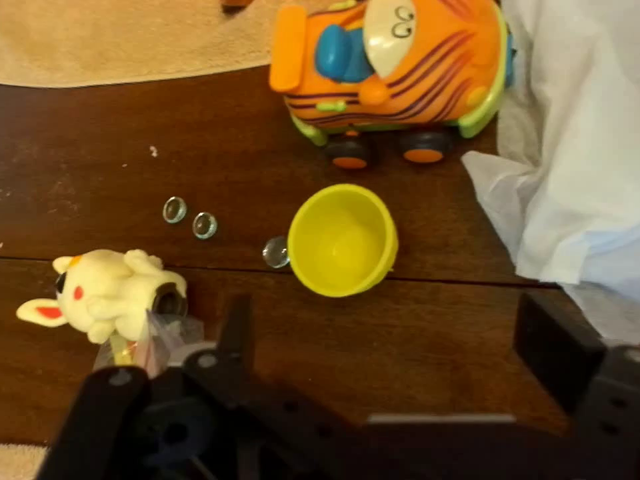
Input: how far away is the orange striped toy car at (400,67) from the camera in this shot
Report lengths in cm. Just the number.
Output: 23.8
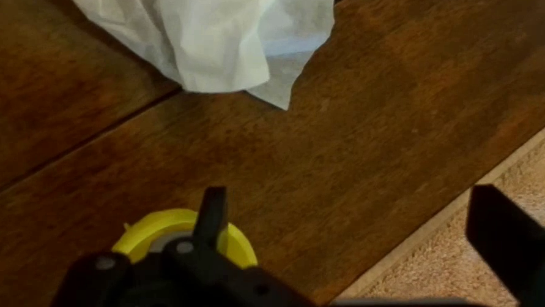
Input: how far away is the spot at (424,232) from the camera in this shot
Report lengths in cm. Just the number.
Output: 26.7
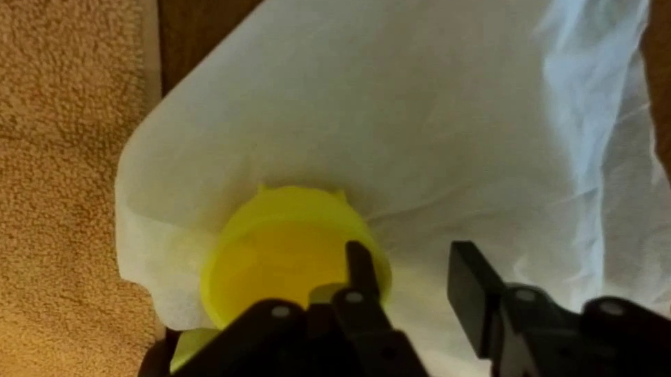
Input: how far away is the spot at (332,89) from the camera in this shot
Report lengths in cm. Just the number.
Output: 15.8
